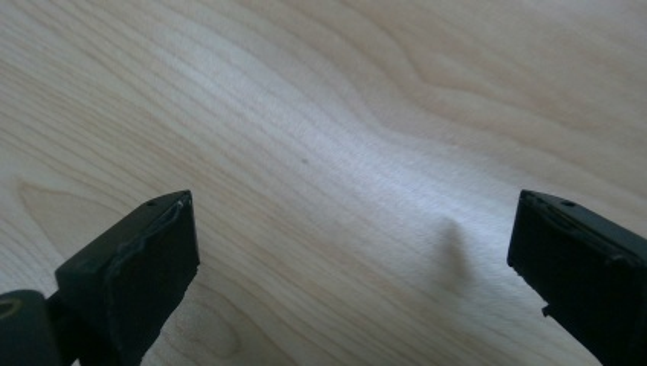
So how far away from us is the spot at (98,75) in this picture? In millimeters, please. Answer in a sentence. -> The distance from the camera to the spot at (98,75) is 136 millimetres.
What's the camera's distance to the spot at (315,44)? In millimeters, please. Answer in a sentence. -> The distance from the camera to the spot at (315,44) is 136 millimetres.
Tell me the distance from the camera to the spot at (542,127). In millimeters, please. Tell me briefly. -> The spot at (542,127) is at a depth of 126 millimetres.
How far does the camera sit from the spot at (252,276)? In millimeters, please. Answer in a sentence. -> The camera is separated from the spot at (252,276) by 116 millimetres.
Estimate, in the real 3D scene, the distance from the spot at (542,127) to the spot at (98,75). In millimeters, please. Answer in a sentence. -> Going straight from the spot at (542,127) to the spot at (98,75) covers 178 millimetres.
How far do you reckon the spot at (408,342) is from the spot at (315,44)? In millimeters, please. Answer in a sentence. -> The distance separating the spot at (408,342) and the spot at (315,44) is roughly 117 millimetres.
